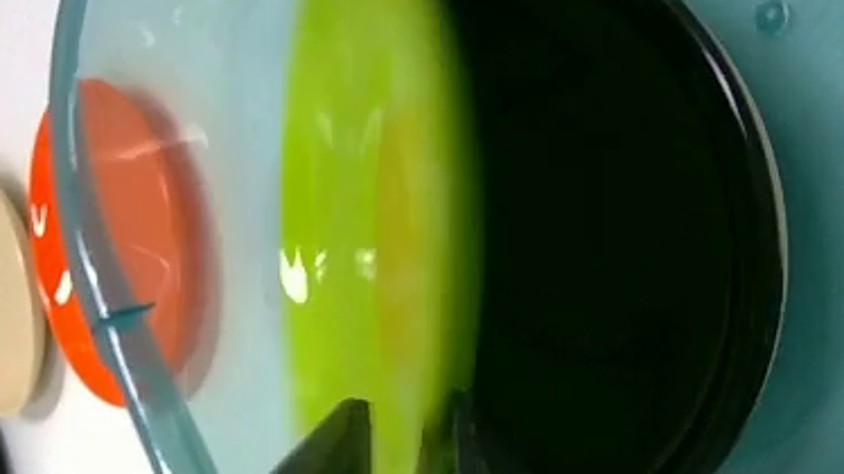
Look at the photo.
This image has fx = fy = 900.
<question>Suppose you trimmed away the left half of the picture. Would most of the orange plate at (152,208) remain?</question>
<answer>no</answer>
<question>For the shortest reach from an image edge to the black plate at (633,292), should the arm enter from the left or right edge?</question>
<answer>right</answer>
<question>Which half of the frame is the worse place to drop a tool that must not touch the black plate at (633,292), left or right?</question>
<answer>right</answer>
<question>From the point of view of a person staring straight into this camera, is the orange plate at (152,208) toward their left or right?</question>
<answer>right</answer>
